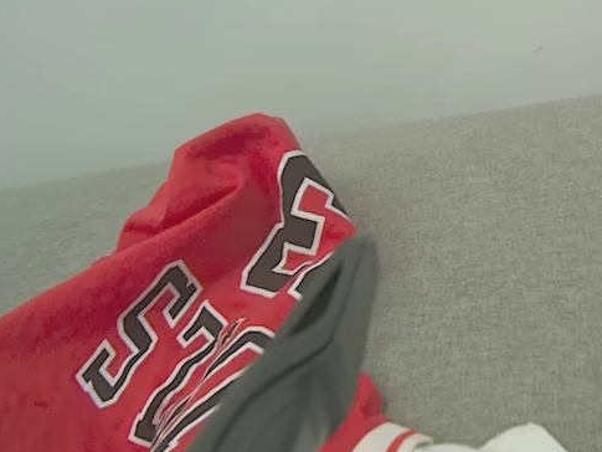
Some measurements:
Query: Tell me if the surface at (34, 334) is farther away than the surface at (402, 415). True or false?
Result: True
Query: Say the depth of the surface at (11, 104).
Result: 778 millimetres
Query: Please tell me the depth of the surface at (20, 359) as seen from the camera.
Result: 298 millimetres
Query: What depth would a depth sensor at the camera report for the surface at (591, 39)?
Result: 525 millimetres
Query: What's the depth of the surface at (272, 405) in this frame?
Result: 78 millimetres
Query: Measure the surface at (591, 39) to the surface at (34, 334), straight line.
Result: 494 millimetres
